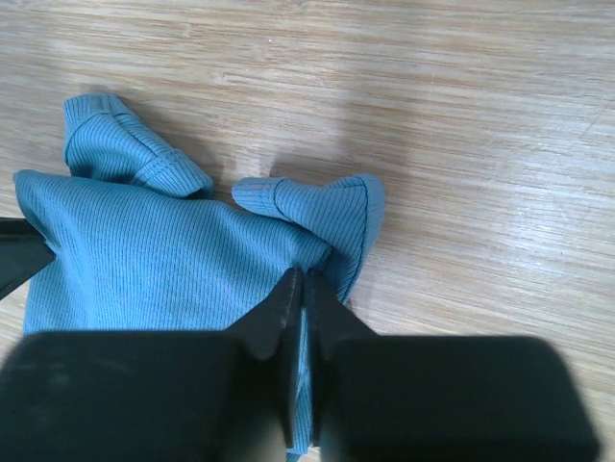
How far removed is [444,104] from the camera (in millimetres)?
130

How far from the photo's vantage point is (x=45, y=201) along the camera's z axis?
15.9 centimetres

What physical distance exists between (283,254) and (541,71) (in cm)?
10.6

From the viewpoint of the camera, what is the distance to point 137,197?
15.7cm

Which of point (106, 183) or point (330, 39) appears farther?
point (106, 183)

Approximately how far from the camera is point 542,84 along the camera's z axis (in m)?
0.119

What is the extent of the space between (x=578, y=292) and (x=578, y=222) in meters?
0.029

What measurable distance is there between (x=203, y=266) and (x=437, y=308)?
0.333 ft

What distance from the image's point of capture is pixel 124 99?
171 millimetres

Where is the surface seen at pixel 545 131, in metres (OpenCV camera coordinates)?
(0.079, -0.033, 0.124)

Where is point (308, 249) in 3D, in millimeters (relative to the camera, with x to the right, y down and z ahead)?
(0, 7, 141)

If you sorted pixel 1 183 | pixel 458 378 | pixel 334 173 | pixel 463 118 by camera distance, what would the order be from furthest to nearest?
pixel 1 183, pixel 334 173, pixel 463 118, pixel 458 378

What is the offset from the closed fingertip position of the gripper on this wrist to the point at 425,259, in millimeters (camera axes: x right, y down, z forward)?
(51, -6, 7)

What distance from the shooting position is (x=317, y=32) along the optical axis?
0.438ft

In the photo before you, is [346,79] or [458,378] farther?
[346,79]

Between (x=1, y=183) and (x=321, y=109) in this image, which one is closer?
(x=321, y=109)

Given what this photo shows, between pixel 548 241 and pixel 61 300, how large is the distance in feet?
0.704

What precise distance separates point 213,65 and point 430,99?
86mm

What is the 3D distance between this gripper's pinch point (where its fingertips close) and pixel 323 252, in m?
0.016

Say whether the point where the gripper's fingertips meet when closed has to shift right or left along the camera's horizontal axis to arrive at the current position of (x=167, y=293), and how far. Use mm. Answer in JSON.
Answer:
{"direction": "left", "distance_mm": 57}

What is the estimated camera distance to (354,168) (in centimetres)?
15.0

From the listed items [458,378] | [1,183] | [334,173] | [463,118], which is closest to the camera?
[458,378]

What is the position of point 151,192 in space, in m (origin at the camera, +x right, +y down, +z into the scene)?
(-0.067, -0.016, 0.158)

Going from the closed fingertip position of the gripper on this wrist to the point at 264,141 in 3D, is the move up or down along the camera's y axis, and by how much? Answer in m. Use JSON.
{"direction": "up", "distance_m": 0.055}

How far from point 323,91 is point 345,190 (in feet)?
0.131

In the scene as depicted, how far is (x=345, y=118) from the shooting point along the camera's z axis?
14.3 centimetres

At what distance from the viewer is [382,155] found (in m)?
0.144
